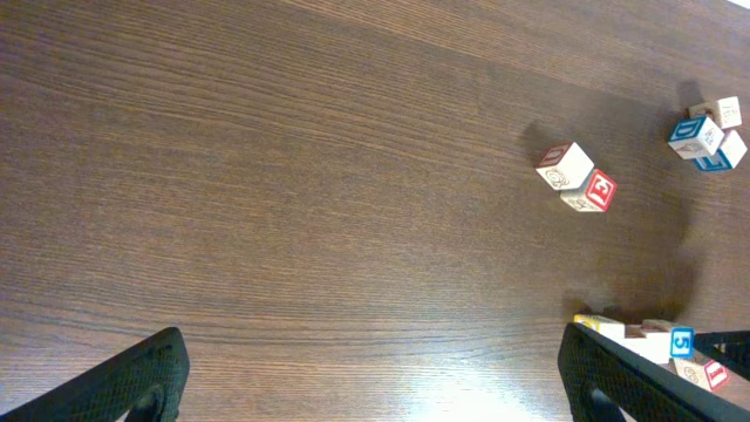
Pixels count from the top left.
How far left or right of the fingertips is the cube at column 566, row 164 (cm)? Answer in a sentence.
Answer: The left/right gap between the gripper fingers and the cube at column 566, row 164 measures 17.0 cm to the right.
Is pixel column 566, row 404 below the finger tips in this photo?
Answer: Yes.
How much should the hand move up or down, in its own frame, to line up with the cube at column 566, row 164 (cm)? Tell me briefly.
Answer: It's 3.8 cm down.
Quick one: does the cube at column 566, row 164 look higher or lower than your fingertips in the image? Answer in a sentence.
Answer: The cube at column 566, row 164 is higher in the image.
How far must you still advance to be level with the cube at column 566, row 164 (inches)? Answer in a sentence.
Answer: Moving straight along its axis, the tool tip reaches the level of the cube at column 566, row 164 after 9.9 in.
